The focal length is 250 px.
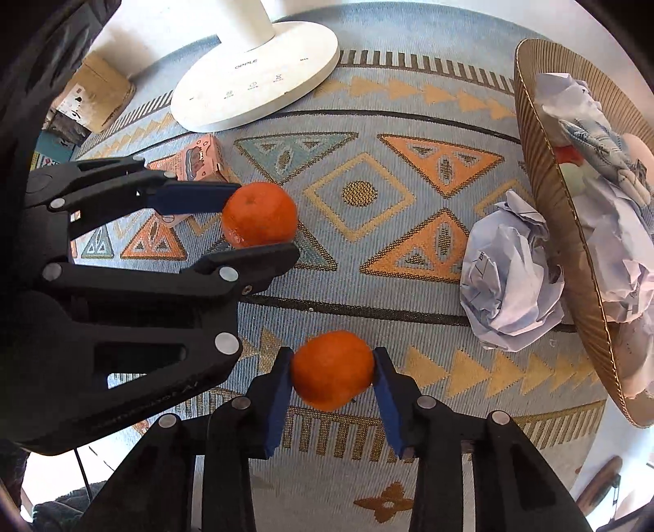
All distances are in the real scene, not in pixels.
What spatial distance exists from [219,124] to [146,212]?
0.286ft

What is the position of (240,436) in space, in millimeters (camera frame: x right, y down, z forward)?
(-26, 43, 62)

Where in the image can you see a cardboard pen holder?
(96,94)

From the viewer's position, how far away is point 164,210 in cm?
9.7

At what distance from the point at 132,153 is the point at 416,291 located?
0.910 feet

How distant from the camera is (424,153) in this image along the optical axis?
0.123 metres

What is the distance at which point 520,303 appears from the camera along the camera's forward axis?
0.236 ft

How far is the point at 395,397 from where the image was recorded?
0.265 feet

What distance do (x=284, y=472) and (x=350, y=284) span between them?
11.7cm

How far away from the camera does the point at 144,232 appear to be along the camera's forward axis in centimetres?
15.0

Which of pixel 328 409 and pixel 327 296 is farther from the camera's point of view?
pixel 327 296

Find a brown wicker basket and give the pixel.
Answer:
(543, 163)

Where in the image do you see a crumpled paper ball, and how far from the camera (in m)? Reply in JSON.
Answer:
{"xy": [511, 270], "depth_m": 0.074}

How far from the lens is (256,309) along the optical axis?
0.426 ft

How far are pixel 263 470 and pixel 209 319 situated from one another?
117mm

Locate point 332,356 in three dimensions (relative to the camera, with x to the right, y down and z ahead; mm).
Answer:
(1, 26, 97)

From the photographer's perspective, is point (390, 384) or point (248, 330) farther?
point (248, 330)

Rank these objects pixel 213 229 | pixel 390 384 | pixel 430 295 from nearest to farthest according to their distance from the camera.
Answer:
pixel 390 384 < pixel 430 295 < pixel 213 229

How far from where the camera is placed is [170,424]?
61 millimetres

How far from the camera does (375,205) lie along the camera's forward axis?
0.409 feet
